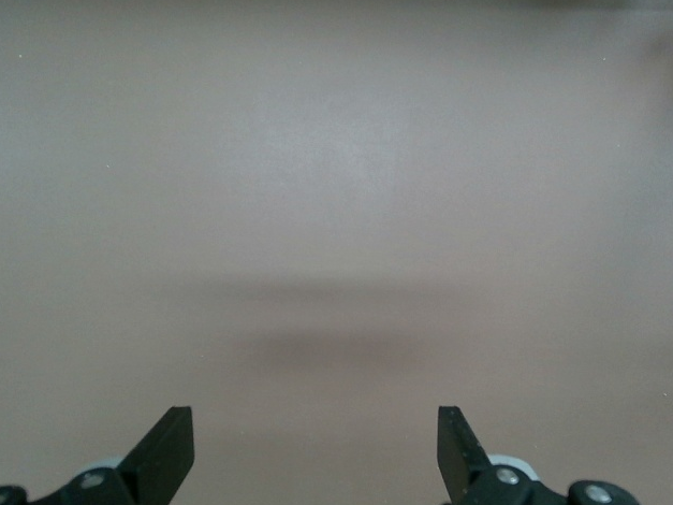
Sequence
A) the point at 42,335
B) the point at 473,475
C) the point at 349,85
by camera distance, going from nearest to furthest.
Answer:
1. the point at 473,475
2. the point at 349,85
3. the point at 42,335

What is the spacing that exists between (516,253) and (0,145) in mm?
701

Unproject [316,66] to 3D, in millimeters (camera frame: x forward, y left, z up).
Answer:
(537, 26, 240)

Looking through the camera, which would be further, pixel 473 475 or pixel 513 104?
pixel 513 104

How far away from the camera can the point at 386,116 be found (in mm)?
545

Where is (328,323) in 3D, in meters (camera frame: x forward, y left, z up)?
(0.576, 0.010, -0.099)

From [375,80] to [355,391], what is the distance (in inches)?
16.67

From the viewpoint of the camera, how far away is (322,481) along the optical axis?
23.63 inches

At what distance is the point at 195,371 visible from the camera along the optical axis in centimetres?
58.3

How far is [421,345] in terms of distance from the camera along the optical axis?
579 mm

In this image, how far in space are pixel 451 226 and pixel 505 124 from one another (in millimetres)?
151

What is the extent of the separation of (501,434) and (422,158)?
0.41 metres

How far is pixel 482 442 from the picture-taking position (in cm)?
59.4

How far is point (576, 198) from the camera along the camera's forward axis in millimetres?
558

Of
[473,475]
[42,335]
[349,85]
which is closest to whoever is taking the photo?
[473,475]

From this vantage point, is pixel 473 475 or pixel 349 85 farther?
pixel 349 85

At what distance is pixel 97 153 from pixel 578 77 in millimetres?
640

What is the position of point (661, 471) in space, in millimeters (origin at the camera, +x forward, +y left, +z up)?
(600, -480, -322)

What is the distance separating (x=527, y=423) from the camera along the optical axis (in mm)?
592

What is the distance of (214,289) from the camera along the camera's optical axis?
1.876ft

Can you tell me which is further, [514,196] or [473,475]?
[514,196]

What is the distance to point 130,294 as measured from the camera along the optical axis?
57.2 cm

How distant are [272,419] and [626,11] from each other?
0.72 m
